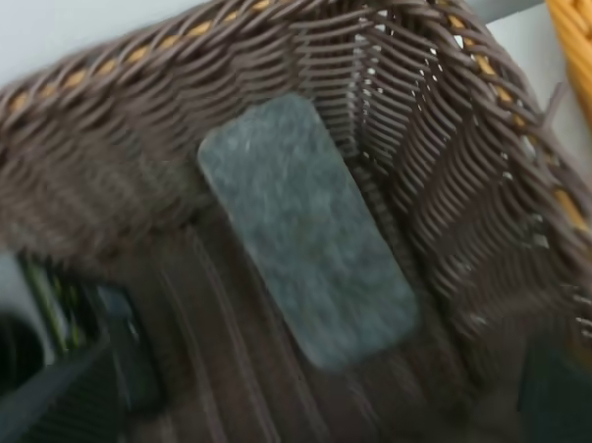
How far the fingers are from the grey-black eraser block (cm)? Round it.

The grey-black eraser block lies roughly 15cm from the fingertips.

